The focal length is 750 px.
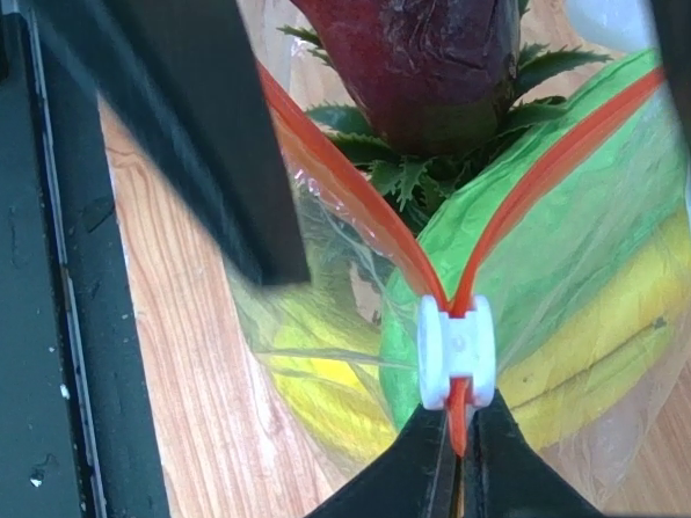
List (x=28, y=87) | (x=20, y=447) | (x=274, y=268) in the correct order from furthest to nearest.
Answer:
1. (x=28, y=87)
2. (x=20, y=447)
3. (x=274, y=268)

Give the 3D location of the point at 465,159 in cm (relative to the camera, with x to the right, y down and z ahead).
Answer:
(3.0, -2.4, 18.5)

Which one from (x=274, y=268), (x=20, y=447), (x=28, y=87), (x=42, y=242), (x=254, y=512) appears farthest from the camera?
(x=28, y=87)

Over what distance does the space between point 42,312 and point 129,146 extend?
0.342ft

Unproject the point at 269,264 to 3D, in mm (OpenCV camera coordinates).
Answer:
(-9, 1, 92)

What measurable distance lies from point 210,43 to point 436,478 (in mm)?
59

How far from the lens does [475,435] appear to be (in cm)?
11.2

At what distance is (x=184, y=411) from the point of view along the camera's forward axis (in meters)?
0.373

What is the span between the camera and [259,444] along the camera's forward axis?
359 millimetres

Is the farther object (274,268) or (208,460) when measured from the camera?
(208,460)

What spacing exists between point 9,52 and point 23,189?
9.9 centimetres

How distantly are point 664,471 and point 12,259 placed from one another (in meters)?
0.354

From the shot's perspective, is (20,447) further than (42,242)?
No

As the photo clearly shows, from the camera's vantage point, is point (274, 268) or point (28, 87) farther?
point (28, 87)

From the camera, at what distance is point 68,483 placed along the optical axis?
372 millimetres

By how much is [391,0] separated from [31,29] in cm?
40.7

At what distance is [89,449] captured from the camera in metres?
0.384

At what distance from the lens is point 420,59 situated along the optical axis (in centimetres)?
17.1

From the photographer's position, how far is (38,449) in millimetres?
382

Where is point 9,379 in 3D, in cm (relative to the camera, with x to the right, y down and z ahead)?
(-16.7, 6.2, 40.1)

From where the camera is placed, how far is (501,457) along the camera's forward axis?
10.1cm

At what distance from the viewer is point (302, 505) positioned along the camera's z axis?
0.342 metres

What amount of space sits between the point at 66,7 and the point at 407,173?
0.390 feet
